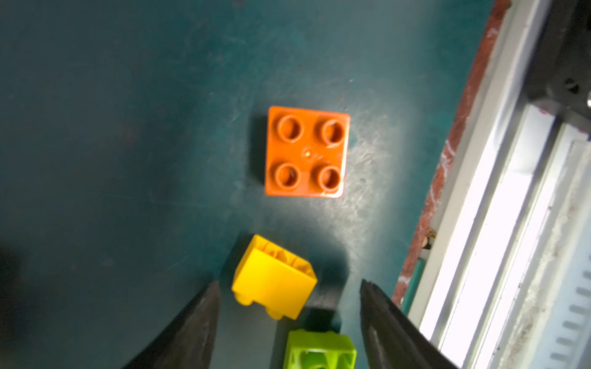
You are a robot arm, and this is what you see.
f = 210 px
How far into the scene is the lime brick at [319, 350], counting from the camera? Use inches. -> 3.8 in
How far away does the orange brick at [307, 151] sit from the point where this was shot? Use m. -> 0.080 m
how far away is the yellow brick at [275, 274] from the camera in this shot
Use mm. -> 87 mm
